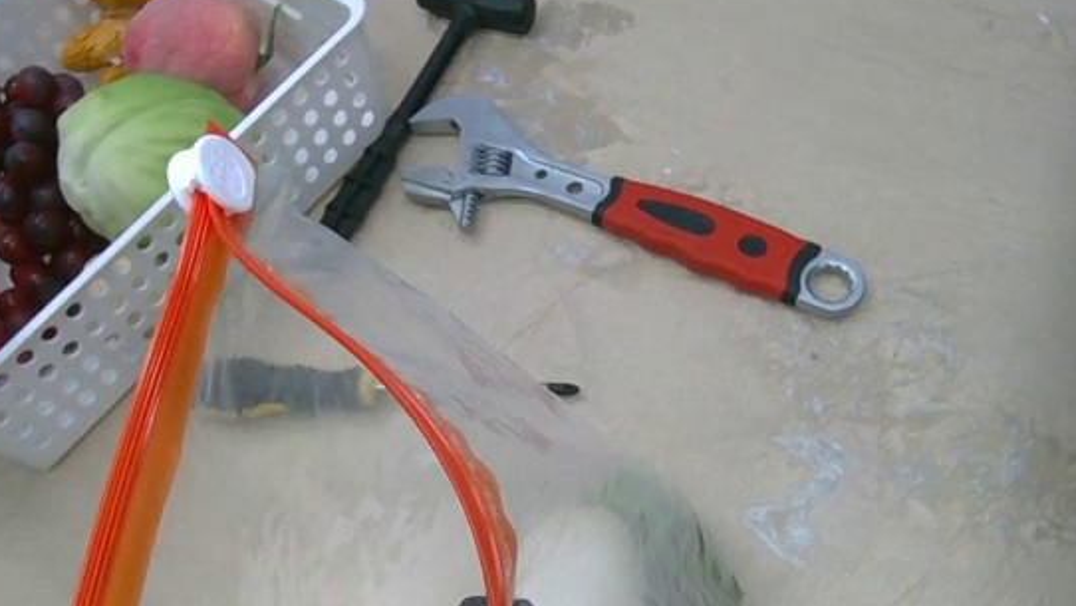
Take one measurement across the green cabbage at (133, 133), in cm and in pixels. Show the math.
Real span ~ 8.6 cm
Opposite edges: (66, 199), (190, 79)
Span in pixels = sqrt((190 - 66)**2 + (199 - 79)**2) = 173 px
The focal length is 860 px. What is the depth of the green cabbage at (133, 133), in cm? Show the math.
Distance from the camera = focal length * real span / span in pixels = 860 * 8.6 / 173 = 42.8 cm
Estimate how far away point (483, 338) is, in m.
0.432
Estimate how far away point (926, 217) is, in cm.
41.8
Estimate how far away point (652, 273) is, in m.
0.430
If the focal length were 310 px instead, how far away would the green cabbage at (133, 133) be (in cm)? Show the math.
Distance from the camera = focal length * real span / span in pixels = 310 * 8.6 / 173 = 15.4 cm
